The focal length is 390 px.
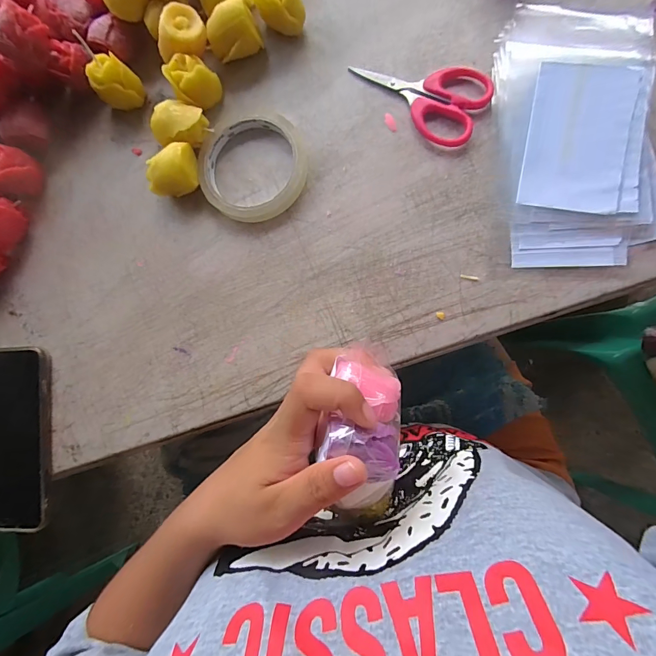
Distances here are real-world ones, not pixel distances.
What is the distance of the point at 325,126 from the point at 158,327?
0.730 feet

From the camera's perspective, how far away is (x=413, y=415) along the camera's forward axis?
44.7 cm

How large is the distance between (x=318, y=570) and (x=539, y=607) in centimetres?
10.6

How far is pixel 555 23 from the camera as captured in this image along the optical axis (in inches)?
11.66

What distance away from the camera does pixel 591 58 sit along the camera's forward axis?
284 mm

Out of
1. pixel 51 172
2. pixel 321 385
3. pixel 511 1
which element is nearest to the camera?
pixel 321 385

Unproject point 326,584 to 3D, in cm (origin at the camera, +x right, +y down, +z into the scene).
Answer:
(-0.1, 13.4, 20.1)

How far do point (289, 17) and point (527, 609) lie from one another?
41.8 cm

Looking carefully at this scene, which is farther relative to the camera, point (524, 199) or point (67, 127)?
point (67, 127)

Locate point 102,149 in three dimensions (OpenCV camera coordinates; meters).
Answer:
(-0.210, -0.166, 0.358)

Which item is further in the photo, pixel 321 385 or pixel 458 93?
pixel 458 93

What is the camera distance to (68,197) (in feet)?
1.17

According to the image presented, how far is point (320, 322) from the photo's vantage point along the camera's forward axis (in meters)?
0.31

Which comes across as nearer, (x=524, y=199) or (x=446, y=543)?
(x=446, y=543)

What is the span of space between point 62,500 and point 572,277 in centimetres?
136.9

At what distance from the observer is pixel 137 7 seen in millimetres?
319

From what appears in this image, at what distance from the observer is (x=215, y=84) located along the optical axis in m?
0.33

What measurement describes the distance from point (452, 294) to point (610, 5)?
25.1 cm

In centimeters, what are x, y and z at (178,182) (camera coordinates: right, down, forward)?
(-12.2, -11.9, 31.5)

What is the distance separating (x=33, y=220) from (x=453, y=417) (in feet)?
1.52

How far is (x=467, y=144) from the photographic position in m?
0.31

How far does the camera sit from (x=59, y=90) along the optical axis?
36.7 centimetres

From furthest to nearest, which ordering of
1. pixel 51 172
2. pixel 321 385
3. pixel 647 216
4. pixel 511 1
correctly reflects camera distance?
pixel 51 172 → pixel 511 1 → pixel 647 216 → pixel 321 385
